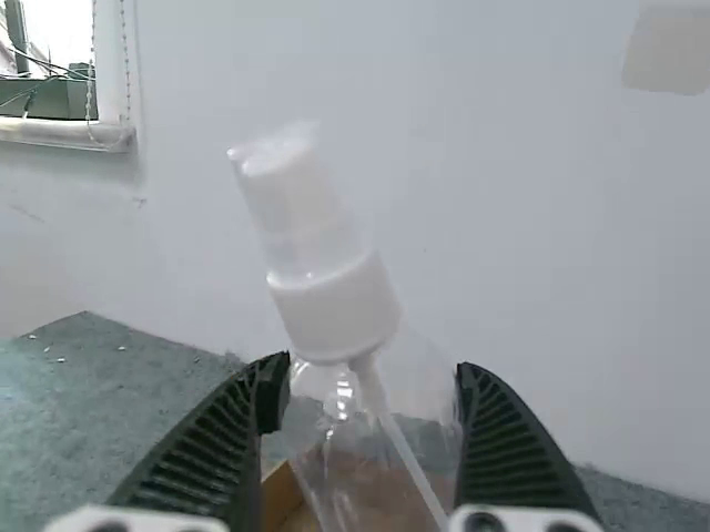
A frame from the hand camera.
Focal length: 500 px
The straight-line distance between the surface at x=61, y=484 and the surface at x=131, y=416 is 9.8 cm.
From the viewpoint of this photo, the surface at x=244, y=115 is 52.3 cm away.
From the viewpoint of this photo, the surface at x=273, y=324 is 57.8 cm away.
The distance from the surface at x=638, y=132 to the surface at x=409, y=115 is 18.3 cm.
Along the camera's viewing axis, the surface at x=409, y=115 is 44.9 cm out.
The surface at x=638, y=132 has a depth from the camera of 37.7 cm.
